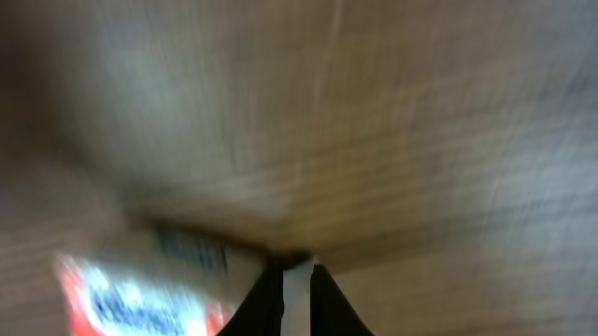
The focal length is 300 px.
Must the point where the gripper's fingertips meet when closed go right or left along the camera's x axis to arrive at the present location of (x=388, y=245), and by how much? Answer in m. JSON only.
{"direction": "right", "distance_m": 0.029}

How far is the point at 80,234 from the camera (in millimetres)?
108

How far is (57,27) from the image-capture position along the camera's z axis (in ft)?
0.267

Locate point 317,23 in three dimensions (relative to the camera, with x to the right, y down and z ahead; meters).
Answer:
(0.005, -0.035, 0.073)

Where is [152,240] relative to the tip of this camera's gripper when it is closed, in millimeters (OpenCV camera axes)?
(-47, -11, 4)

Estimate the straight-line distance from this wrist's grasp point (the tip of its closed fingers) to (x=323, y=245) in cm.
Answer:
1.4

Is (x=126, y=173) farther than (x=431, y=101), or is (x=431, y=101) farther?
(x=126, y=173)

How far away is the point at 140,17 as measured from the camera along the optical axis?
78 millimetres

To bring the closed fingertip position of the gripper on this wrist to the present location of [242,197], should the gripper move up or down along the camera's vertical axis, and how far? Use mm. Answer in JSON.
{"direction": "up", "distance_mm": 26}

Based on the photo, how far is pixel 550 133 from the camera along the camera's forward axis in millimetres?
75

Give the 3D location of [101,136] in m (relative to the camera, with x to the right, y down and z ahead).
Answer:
(-0.060, -0.009, 0.092)

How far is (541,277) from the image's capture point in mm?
91

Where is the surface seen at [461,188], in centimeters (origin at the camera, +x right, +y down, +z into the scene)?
(4.6, 0.6, 8.4)

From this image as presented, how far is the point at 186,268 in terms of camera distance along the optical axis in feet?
0.304

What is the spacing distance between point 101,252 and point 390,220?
9.1 centimetres

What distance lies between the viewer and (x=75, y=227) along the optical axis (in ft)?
0.352

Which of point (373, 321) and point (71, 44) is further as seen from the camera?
point (373, 321)

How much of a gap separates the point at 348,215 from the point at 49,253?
4.46 inches

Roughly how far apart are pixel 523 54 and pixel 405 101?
28 mm

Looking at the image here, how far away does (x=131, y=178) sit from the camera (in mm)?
97

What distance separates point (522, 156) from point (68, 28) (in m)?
0.125

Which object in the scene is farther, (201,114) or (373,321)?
(373,321)

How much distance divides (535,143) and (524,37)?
2.6cm

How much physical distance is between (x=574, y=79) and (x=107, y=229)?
0.142 m

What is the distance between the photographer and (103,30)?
80mm
